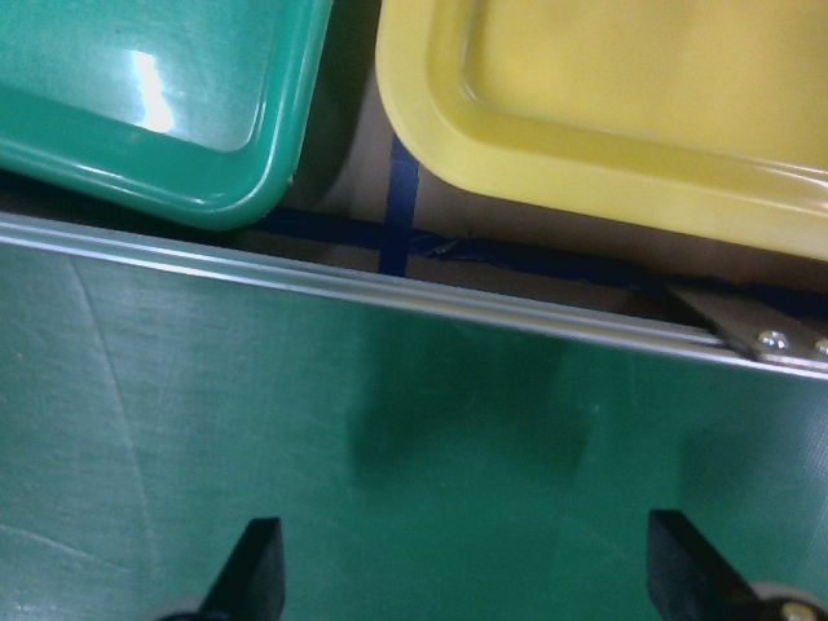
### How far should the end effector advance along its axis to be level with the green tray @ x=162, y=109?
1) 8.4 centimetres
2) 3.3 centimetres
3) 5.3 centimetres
3

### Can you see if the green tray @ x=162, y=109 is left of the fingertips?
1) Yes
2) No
1

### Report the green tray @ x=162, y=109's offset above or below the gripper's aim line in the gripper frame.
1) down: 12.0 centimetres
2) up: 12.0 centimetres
2

